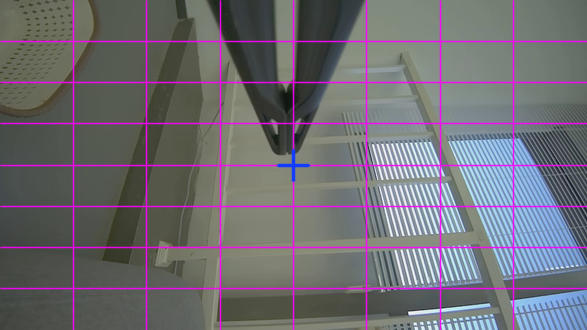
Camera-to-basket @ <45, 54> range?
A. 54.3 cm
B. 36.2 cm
B
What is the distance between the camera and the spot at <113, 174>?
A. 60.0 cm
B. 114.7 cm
A
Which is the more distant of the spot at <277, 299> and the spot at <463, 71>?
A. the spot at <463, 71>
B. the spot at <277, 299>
A
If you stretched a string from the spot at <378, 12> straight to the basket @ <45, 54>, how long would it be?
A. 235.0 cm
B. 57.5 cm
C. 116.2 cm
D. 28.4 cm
C
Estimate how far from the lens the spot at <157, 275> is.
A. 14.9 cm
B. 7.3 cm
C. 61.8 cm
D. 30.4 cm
D
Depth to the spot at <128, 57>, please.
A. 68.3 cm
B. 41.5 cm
A
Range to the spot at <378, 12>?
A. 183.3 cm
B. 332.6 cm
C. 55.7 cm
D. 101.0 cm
D
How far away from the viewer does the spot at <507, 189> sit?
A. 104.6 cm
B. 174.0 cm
A
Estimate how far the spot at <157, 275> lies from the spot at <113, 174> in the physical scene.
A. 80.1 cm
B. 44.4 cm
B
